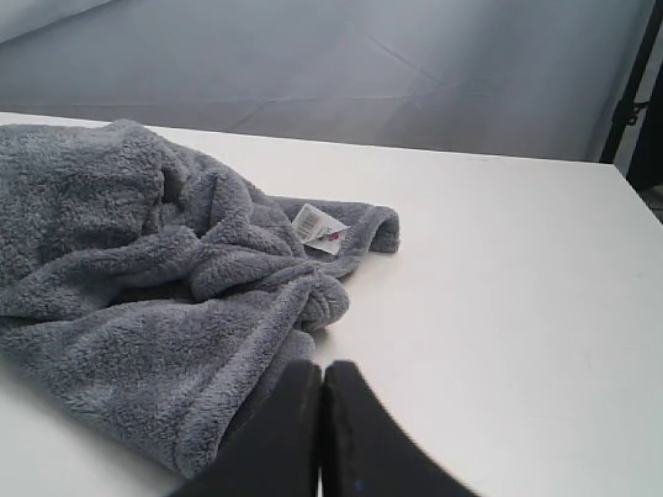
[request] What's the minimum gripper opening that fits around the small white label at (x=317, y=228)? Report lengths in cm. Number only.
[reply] 2.8
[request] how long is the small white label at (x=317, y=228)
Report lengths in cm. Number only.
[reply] 4.1
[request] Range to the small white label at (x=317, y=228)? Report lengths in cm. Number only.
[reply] 47.3
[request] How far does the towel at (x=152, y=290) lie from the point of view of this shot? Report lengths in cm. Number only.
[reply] 38.0
